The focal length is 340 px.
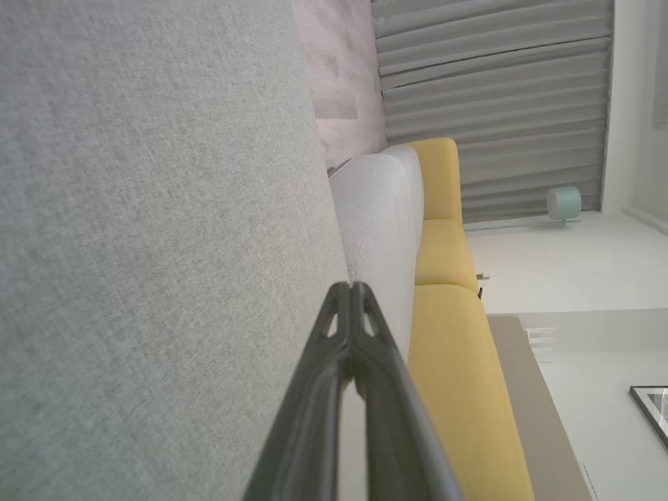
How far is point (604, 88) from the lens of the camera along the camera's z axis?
290.4 centimetres

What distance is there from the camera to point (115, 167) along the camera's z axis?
12.2 cm

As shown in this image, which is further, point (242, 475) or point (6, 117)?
point (242, 475)

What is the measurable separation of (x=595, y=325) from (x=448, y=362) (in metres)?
1.226

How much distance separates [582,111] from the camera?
3005 mm

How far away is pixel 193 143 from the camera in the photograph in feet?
0.528

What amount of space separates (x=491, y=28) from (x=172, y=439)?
3771mm

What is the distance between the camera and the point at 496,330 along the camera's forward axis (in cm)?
178.2

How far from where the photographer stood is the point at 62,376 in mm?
100

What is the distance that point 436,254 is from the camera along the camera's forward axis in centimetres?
205.3

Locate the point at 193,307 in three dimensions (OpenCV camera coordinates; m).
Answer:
(-0.061, 0.025, 0.149)

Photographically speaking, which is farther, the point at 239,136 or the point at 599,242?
the point at 599,242

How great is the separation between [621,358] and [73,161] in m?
2.423

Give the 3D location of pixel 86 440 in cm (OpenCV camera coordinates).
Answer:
(-7.7, 5.9, 10.3)

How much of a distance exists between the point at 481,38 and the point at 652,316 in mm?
2630

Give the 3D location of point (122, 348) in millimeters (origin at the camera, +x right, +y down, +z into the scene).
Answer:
(-73, 34, 117)

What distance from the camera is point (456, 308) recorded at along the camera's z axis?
1.485 metres

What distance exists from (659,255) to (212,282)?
3066mm

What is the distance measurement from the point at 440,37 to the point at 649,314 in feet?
9.064

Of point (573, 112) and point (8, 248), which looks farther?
point (573, 112)

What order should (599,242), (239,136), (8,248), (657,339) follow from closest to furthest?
(8,248), (239,136), (657,339), (599,242)

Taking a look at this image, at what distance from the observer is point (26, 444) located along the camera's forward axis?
0.293 ft

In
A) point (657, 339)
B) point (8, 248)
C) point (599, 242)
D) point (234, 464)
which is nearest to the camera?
point (8, 248)
